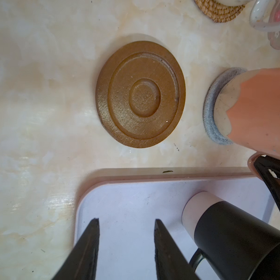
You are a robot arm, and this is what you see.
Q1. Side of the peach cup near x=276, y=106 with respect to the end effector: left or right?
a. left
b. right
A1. b. right

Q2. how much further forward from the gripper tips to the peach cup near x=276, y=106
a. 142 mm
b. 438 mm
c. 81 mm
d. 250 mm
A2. c. 81 mm

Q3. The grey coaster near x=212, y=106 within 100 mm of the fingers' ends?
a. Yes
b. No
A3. b. No

